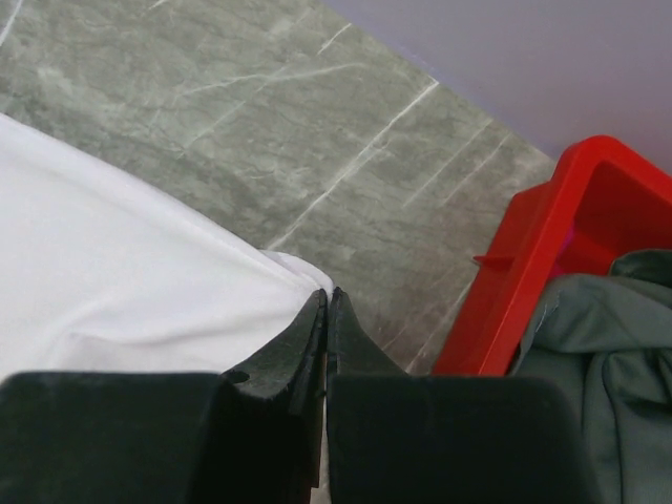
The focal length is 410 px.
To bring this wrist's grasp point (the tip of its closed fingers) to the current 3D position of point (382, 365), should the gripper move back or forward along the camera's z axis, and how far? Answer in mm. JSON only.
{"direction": "back", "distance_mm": 68}

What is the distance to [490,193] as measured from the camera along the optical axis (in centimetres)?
28.2

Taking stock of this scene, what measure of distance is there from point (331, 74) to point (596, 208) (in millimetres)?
183

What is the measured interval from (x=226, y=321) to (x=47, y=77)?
16.8 cm

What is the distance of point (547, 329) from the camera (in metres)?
0.214

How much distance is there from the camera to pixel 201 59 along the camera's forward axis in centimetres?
24.4

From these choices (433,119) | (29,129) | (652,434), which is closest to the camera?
(652,434)

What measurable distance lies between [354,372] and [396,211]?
0.197 metres

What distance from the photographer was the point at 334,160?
0.259 m

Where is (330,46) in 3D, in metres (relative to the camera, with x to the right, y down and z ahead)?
(-0.009, -0.129, 0.261)

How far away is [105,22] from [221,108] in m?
0.079

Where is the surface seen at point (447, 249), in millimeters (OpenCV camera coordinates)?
(69, 0, 273)

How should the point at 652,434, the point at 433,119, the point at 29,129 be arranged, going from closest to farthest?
the point at 652,434
the point at 29,129
the point at 433,119

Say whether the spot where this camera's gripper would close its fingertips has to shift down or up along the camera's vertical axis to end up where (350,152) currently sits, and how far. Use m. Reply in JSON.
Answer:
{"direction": "up", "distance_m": 0.080}

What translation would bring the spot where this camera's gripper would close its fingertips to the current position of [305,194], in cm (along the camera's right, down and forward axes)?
(-1.9, -5.2, 10.5)

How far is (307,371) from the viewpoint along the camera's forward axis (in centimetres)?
8.0

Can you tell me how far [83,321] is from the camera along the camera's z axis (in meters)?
0.223

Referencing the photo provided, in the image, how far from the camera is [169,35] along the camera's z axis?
0.790 ft

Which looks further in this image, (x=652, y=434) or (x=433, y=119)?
(x=433, y=119)

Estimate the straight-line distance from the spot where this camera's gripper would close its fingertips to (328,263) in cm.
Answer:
10.7

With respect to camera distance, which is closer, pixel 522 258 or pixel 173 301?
pixel 522 258

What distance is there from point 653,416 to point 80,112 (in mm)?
340

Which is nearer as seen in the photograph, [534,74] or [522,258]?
[522,258]

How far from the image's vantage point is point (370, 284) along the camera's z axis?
0.855ft

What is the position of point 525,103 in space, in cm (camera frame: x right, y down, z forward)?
(11.4, -9.2, 25.8)

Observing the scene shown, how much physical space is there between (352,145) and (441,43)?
8.1cm

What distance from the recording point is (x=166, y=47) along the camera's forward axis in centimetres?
24.0
